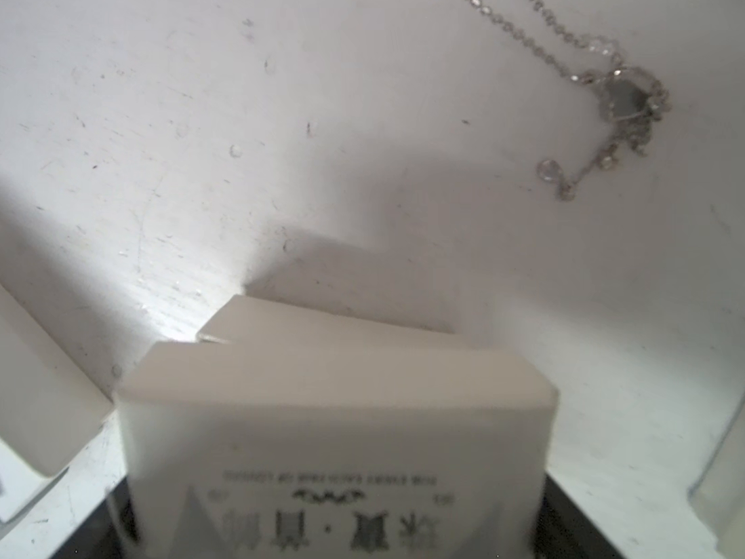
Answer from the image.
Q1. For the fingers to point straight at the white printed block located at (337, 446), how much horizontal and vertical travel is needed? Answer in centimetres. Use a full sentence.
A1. To line the gripper up with the white printed block located at (337, 446), it should move 0.0 centimetres left and 2.7 centimetres up.

